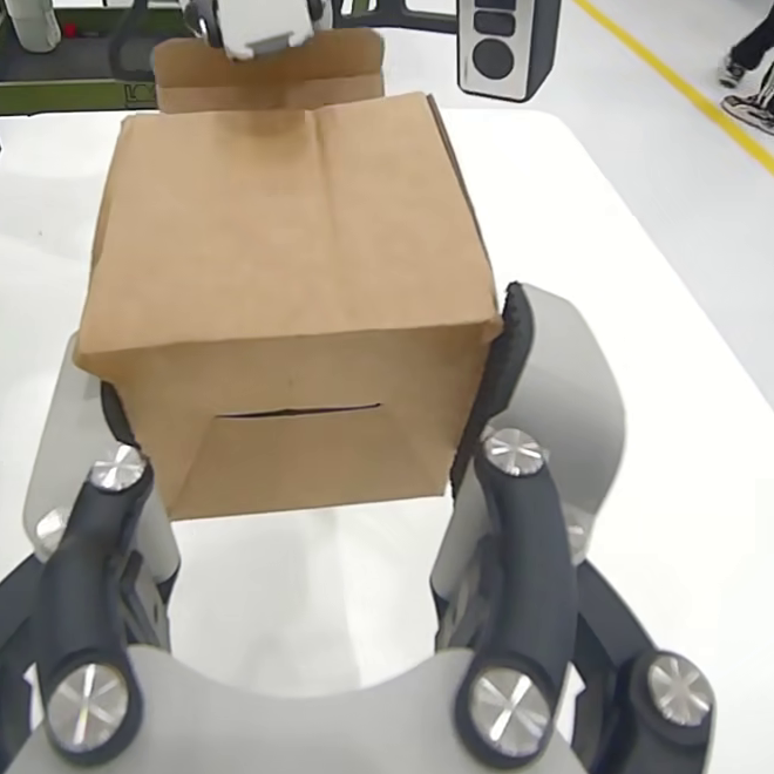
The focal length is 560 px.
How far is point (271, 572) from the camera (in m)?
0.296
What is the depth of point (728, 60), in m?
2.664
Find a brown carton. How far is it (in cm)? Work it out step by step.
Position in the image: (292, 310)
Endpoints: (89, 288), (483, 254)
Size in the image = √((483 − 89)² + (288 − 254)²) = 395 px
Physical size ≈ 7.5 cm
Depth = focal length × physical size ÷ size in the image = 560 × 7.5 ÷ 395 = 10.6 cm
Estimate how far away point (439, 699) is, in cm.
5.8
